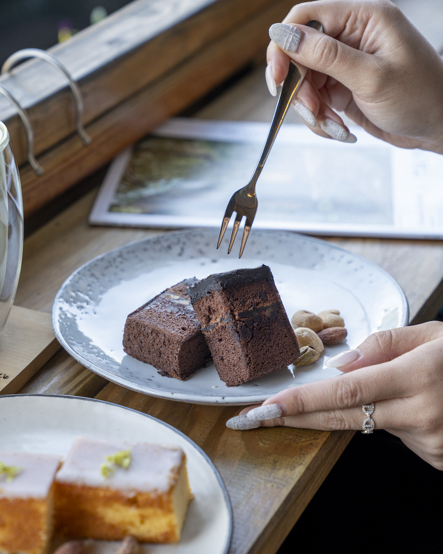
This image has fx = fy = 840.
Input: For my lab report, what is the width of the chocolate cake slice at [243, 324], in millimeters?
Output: 45 millimeters.
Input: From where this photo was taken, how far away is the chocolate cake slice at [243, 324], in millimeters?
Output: 450 millimeters.
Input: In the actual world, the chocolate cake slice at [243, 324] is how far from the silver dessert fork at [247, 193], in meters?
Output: 0.102 meters.
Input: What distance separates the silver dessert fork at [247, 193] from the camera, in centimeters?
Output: 51.7 centimeters.
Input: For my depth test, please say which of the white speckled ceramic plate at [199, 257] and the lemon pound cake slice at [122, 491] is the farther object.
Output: The white speckled ceramic plate.
